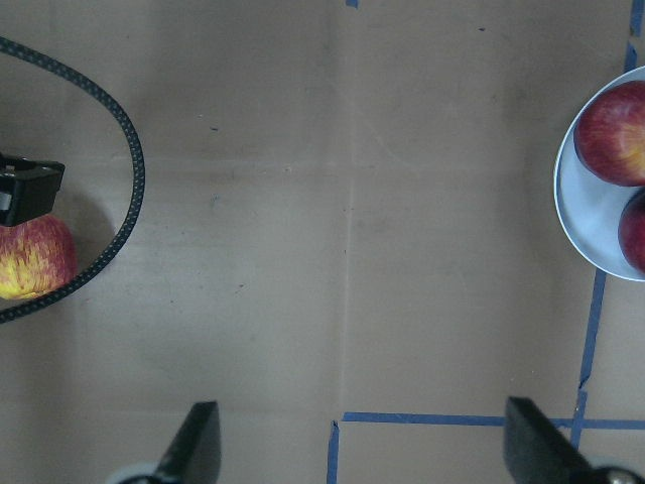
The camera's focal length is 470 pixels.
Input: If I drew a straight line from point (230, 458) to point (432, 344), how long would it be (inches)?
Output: Around 9.1 in
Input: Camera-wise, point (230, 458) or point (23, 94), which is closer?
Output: Point (23, 94)
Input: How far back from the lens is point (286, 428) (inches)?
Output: Around 18.0 in
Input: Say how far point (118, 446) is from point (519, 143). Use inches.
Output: Around 18.8 in
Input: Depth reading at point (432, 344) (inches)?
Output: Around 17.4 in
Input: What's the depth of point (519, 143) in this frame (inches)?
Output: Around 15.9 in
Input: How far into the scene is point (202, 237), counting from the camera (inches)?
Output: Around 16.6 in
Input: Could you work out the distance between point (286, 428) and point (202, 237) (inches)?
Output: Around 8.1 in
